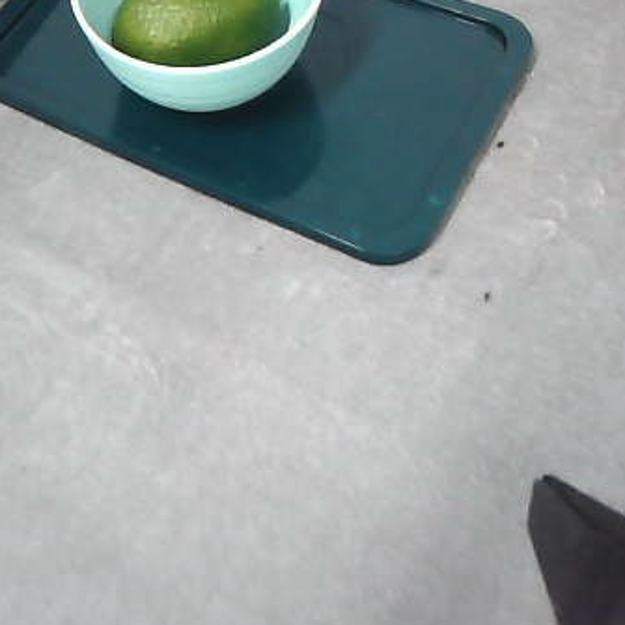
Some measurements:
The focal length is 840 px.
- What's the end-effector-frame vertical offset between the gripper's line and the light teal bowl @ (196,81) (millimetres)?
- up 29 mm
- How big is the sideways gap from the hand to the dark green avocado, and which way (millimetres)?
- left 9 mm
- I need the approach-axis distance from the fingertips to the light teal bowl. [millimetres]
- 282 mm
